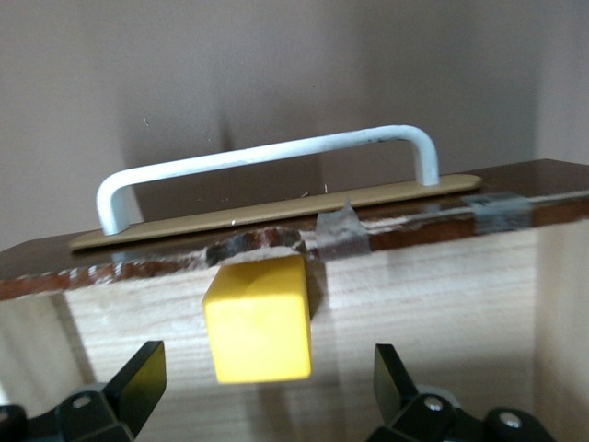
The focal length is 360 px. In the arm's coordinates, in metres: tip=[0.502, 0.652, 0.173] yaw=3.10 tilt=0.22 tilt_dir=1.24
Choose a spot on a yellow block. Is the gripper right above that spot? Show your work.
Yellow block: pixel (259, 318)
Spot straight below the gripper: (276, 330)
Gap right in the image ≈ -0.008 m
Gap up in the image ≈ 0.007 m
Image right, in the arm's axes = (cos(yaw), sin(yaw)) = (cos(3.10), sin(3.10)) = (-0.999, 0.042)
Image up, in the arm's axes = (-sin(yaw), cos(yaw)) = (-0.042, -0.999)
Move = gap right * image right + gap up * image up = -0.008 * (-0.999, 0.042) + 0.007 * (-0.042, -0.999) = (0.008, -0.007) m
Goal = tip + move = (0.502, 0.652) + (0.008, -0.007) = (0.510, 0.645) m
Distance to move = sqrt(0.008^2 + (-0.007)^2) = 0.011 m
Lined up (within 0.02 m)? 0.011 < 0.02, so yes
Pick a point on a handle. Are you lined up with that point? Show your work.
Handle: pixel (266, 157)
Spot straight below the gripper: (276, 330)
Gap right in the image ≈ -0.004 m
Gap up in the image ≈ 0.085 m
Image right, in the arm's axes = (cos(yaw), sin(yaw)) = (cos(3.10), sin(3.10)) = (-0.999, 0.042)
Image up, in the arm's axes = (-sin(yaw), cos(yaw)) = (-0.042, -0.999)
Move = gap right * image right + gap up * image up = -0.004 * (-0.999, 0.042) + 0.085 * (-0.042, -0.999) = (0.000, -0.085) m
Goal = tip + move = (0.502, 0.652) + (0.000, -0.085) = (0.502, 0.567) m
Distance to move = sqrt(0.000^2 + (-0.085)^2) = 0.085 m
Lined up (within 0.02 m)? 0.085 >= 0.02, so no
